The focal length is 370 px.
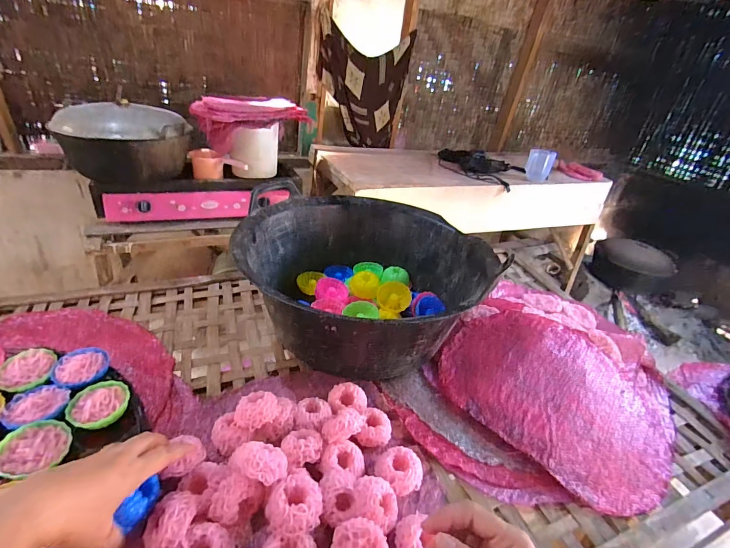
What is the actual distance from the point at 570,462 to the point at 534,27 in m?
2.500

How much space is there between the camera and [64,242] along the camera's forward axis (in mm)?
1839

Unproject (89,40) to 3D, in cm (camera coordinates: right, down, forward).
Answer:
(-114.8, -97.1, 152.0)

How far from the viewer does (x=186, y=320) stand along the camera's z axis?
2.081ft

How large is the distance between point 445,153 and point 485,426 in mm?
1773

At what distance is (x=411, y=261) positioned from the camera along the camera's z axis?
0.770 metres

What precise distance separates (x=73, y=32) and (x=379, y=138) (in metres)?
1.442

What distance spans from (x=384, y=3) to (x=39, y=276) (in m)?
2.237

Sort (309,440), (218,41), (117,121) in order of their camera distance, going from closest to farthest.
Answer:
(309,440) < (117,121) < (218,41)

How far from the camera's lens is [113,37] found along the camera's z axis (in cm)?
155.3

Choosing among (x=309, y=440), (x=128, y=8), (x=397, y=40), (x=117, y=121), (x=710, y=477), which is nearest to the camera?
(x=309, y=440)

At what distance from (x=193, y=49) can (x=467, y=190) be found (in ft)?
4.758

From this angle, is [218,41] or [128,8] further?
[218,41]

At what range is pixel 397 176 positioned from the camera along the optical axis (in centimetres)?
168.2

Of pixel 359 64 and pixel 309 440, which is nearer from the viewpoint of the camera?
pixel 309 440

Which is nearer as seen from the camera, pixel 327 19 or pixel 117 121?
pixel 117 121

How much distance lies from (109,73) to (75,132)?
1.752ft

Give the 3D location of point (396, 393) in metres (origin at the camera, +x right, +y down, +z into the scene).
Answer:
(0.046, 0.175, 0.533)

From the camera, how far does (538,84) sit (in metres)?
2.377

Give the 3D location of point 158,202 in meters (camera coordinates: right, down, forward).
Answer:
(-0.803, -0.277, 1.418)

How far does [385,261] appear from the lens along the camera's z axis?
0.791 metres

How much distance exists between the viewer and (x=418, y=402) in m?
0.527

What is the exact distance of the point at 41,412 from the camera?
416 millimetres
